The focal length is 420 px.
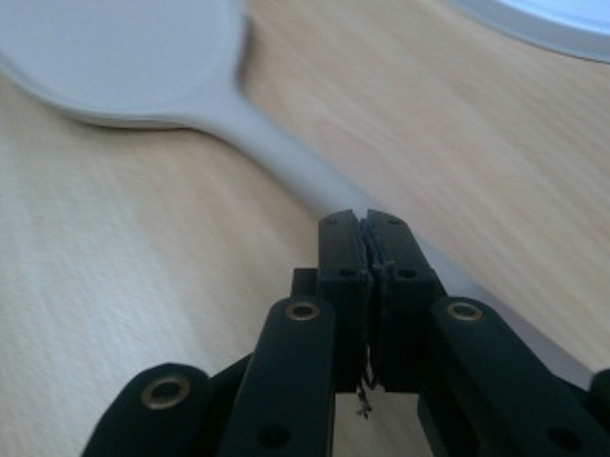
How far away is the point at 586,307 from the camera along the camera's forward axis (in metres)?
0.12

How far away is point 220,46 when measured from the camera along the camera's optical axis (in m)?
0.17

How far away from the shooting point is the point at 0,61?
0.17 m

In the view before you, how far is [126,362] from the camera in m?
0.12

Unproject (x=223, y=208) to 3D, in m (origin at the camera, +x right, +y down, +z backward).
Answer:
(-0.027, -0.007, -0.140)

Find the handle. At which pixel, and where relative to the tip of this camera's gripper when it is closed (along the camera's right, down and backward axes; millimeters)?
(296, 162), offset (-15, -26, -12)

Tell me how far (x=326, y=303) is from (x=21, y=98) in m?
0.16

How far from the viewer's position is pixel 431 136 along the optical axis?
15.5 cm

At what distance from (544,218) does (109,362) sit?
0.14 m

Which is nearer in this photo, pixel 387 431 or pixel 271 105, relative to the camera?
pixel 387 431

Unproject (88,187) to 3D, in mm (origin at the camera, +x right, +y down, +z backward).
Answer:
(-74, -14, -144)

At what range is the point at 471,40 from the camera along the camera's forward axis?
0.18 m

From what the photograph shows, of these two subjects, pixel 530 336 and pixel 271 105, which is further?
pixel 271 105

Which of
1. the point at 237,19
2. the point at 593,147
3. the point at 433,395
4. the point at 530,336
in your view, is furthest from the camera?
the point at 237,19

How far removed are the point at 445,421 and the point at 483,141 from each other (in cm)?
11.8

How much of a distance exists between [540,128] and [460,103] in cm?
3.2

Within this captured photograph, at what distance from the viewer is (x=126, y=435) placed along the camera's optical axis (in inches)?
1.99

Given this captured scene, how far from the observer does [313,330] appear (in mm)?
66
